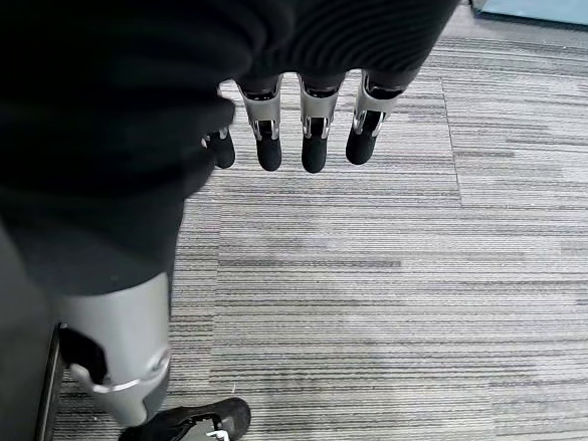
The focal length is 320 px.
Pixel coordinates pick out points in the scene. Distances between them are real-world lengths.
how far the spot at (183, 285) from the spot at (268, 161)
38.1 cm.
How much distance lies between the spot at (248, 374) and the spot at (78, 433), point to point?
25.9 cm.
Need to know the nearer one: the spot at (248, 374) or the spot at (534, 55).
The spot at (248, 374).
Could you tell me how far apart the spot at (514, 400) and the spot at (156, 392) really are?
61.0 cm.
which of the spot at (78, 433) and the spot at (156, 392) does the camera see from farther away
The spot at (78, 433).
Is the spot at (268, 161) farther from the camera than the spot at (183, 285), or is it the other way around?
The spot at (183, 285).
